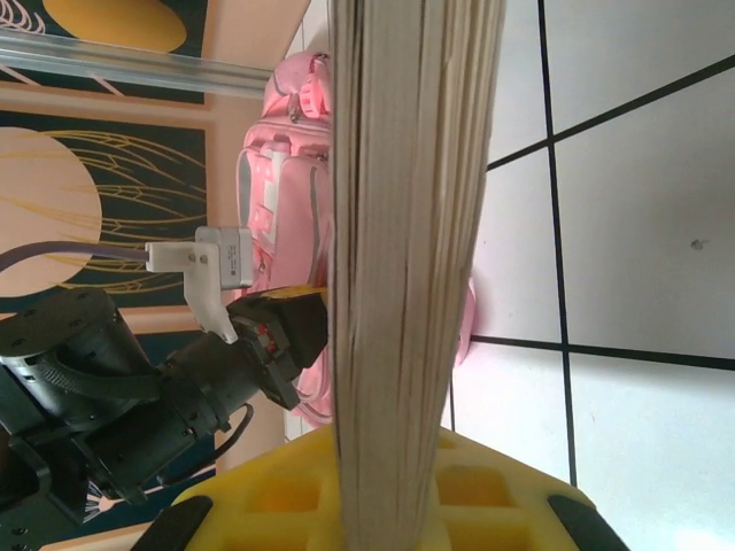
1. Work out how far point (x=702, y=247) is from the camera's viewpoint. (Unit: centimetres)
It's about 15.8 centimetres away.
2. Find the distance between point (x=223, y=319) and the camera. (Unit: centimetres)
Around 29.8 centimetres.
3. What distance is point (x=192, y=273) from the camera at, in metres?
Looks like 0.299 metres.
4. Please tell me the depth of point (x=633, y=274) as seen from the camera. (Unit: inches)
It's 7.1 inches away.
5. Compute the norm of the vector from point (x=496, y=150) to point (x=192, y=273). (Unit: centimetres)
Best guess: 20.5 centimetres.
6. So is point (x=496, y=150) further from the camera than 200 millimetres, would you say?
yep
